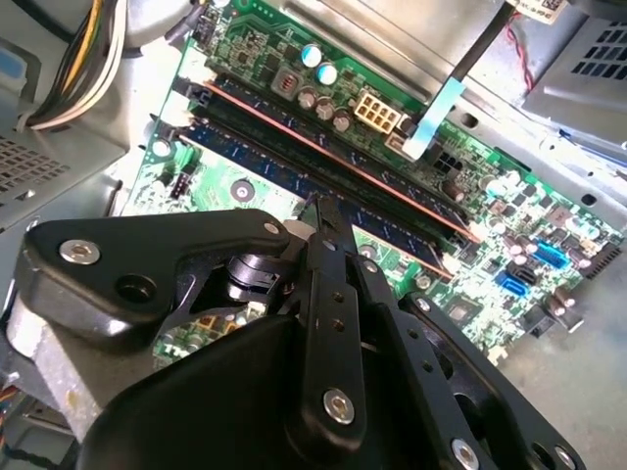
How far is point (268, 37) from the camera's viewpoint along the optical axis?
165 millimetres

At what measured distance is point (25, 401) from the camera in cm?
20.7

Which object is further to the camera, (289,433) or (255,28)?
(255,28)

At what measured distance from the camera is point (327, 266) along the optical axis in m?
0.106

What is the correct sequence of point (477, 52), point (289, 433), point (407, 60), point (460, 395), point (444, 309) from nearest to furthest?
1. point (289, 433)
2. point (460, 395)
3. point (477, 52)
4. point (407, 60)
5. point (444, 309)

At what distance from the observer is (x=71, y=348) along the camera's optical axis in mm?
63

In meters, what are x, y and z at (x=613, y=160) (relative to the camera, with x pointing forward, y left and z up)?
(0.150, -0.118, 0.029)

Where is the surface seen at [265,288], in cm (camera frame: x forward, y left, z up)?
(11.0, 1.3, -1.5)

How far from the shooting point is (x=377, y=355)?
0.294ft

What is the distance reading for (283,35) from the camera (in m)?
0.165

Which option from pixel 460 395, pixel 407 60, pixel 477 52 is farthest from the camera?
pixel 407 60

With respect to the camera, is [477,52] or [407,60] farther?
[407,60]

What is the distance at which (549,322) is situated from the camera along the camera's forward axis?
0.229 metres

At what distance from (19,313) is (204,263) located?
3.7 centimetres

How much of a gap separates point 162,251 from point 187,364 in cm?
2.6

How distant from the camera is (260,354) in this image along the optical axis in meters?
0.074

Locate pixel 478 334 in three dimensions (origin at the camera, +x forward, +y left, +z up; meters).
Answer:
(0.243, -0.105, -0.063)

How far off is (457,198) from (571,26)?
9.4 centimetres

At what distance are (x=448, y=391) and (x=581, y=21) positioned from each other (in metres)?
0.190

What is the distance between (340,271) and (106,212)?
0.525ft

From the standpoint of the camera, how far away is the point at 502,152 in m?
0.195

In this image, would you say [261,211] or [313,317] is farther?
[261,211]

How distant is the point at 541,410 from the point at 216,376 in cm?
22.0
